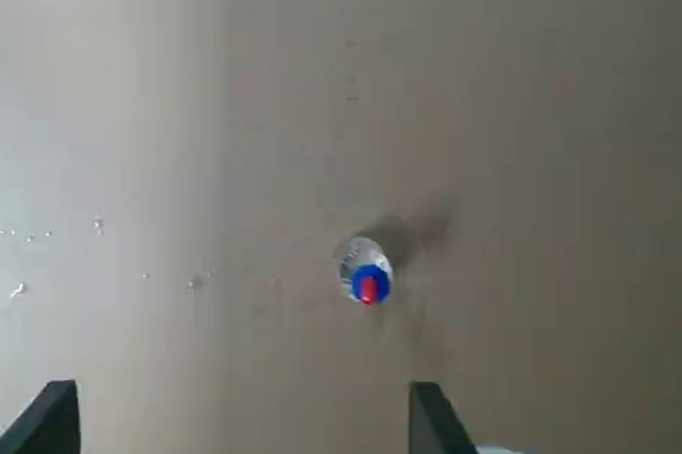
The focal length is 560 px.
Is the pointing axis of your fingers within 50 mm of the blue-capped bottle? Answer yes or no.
no
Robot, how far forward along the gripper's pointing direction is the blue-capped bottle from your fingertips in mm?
Approximately 351 mm.
